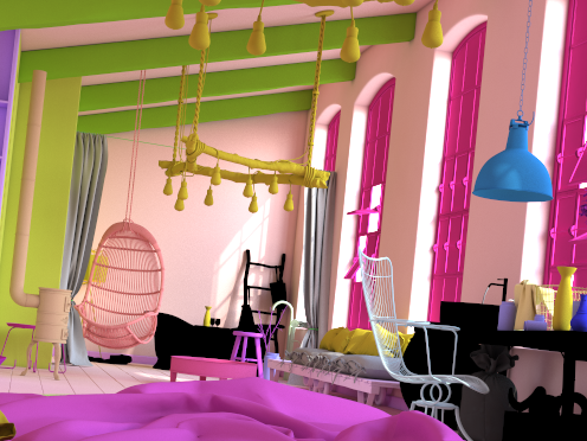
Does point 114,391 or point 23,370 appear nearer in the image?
point 114,391

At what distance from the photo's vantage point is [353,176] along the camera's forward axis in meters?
13.0

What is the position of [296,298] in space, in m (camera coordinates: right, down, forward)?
(0.04, 1.09, 14.64)

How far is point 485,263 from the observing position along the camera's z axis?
8.77m

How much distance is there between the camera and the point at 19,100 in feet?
36.5

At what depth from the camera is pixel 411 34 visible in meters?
11.2

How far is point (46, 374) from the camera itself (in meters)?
10.2

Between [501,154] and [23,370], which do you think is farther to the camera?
[23,370]

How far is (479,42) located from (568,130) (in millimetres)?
2178

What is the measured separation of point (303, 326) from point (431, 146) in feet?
13.9

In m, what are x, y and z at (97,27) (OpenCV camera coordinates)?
(-1.80, -1.76, 9.79)

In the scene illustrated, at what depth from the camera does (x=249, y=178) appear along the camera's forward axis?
10202 millimetres

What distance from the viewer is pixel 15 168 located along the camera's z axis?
11.0 metres

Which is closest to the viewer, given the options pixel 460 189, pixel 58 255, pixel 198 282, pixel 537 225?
pixel 537 225

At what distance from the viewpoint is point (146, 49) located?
10.5 metres

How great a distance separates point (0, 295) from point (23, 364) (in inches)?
29.8

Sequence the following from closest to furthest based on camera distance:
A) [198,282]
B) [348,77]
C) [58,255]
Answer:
[58,255]
[348,77]
[198,282]

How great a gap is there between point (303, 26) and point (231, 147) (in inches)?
168

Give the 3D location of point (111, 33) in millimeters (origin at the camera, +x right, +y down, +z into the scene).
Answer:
(-1726, -1762, 10094)

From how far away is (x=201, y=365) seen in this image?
10.1 metres

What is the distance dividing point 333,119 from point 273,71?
198cm

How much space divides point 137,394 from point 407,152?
8592 mm

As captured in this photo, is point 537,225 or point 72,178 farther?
point 72,178
